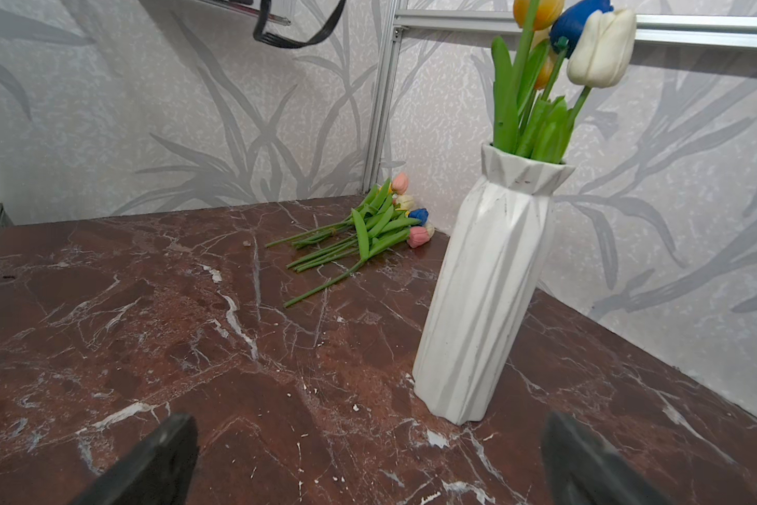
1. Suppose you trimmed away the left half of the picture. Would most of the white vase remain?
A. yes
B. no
A
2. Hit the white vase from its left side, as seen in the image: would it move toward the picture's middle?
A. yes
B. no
B
